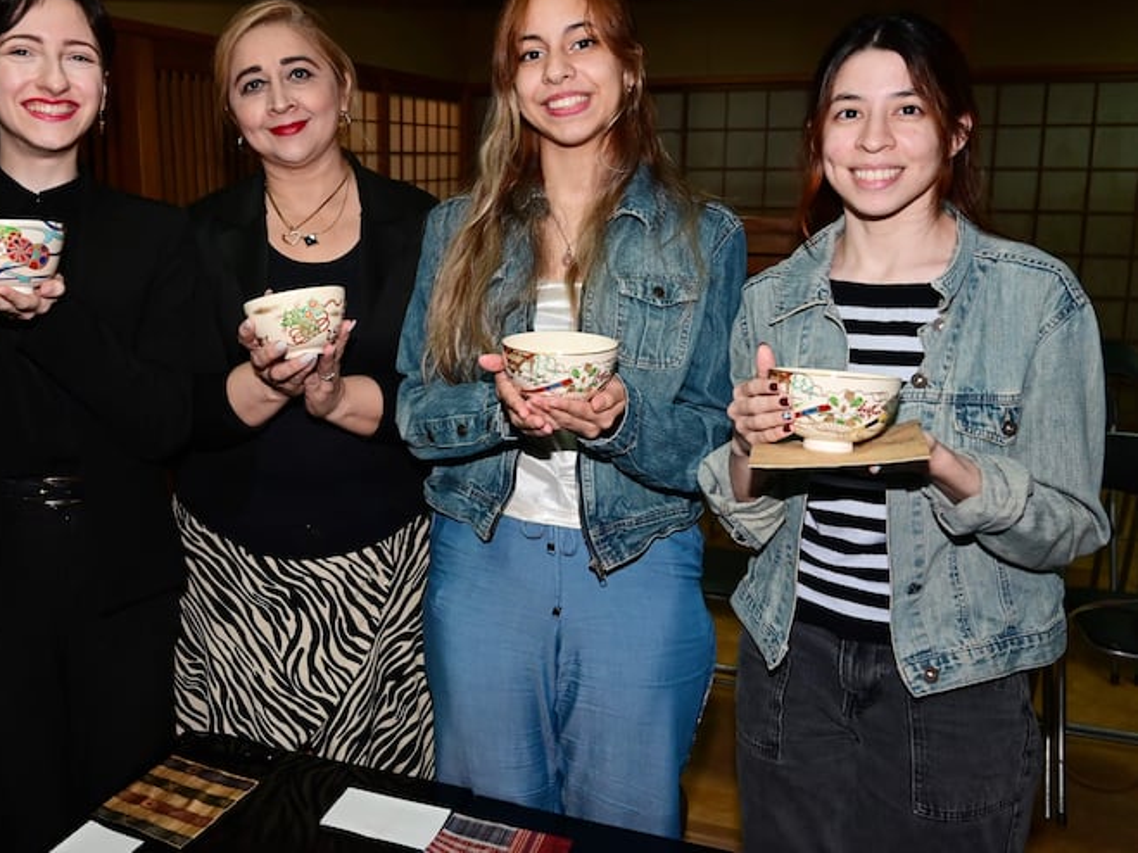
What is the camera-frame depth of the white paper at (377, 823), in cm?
127.8
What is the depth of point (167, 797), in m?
1.327
